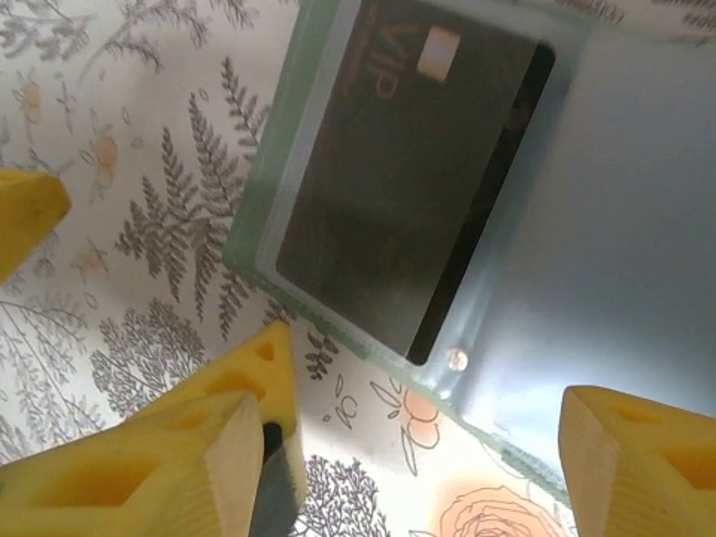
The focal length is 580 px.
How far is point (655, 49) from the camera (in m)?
0.124
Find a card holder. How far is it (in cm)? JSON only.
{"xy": [285, 172], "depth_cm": 17.1}
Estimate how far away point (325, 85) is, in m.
0.163
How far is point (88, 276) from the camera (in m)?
0.233
